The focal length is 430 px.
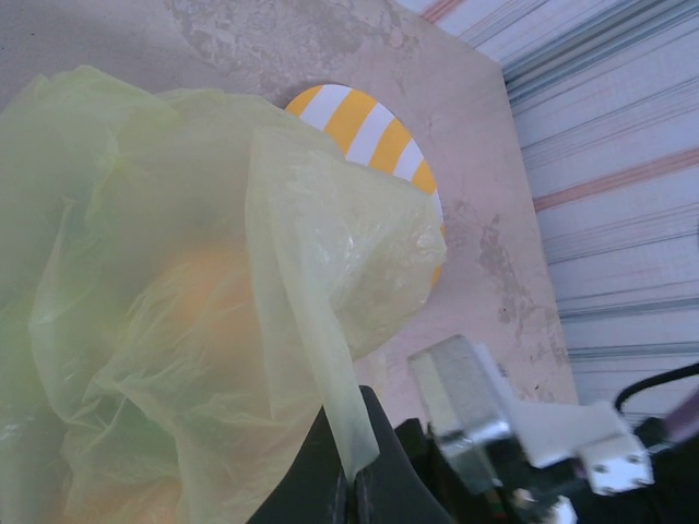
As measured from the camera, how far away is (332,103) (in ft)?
1.473

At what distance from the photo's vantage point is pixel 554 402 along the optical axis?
2.192 ft

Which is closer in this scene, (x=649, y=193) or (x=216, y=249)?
(x=216, y=249)

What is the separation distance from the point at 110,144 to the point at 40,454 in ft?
0.622

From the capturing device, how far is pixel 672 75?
2.205ft

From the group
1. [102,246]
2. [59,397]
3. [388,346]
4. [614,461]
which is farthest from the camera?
[388,346]

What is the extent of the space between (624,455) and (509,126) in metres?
0.766

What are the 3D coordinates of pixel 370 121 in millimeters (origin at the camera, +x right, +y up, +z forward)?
(30, 158, 489)

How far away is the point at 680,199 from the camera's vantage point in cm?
67.1

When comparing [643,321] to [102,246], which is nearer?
[102,246]

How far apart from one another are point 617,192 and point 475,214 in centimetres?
30.9

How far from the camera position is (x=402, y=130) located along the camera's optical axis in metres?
0.521

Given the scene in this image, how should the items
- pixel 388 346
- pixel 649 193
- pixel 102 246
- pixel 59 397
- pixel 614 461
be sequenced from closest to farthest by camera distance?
pixel 614 461 < pixel 59 397 < pixel 102 246 < pixel 388 346 < pixel 649 193

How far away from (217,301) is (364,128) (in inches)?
12.02

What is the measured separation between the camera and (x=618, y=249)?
0.736 m

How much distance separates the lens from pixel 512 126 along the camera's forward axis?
2.606ft

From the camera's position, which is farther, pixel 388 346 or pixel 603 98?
pixel 603 98

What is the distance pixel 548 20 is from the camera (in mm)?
702

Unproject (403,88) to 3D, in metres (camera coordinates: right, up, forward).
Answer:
(0.078, 0.226, 0.563)

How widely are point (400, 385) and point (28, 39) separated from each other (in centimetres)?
41.2

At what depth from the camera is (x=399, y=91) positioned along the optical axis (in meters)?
0.556

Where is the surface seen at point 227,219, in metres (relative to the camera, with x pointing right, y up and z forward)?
(-0.079, 0.027, 0.288)

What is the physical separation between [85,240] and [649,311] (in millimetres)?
814
